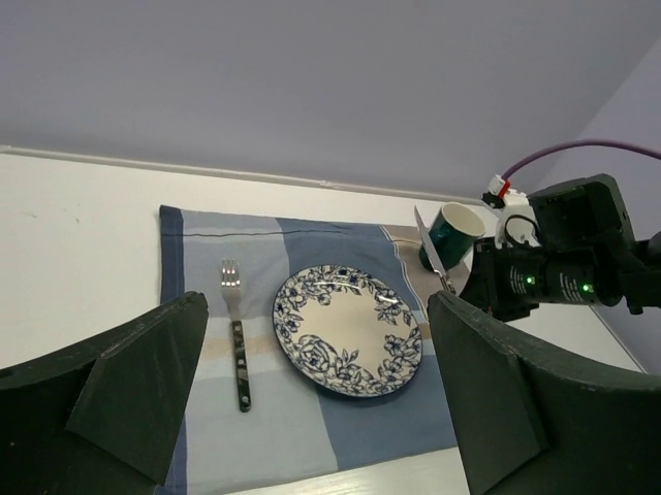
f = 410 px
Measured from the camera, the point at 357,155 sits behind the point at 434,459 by 33.1 cm.
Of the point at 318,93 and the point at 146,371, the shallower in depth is the point at 146,371.
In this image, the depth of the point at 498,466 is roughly 9.0 cm.
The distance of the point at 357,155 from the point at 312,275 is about 31.7 cm.
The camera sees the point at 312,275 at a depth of 60.3 cm.
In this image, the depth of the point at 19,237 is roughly 50.4 cm.
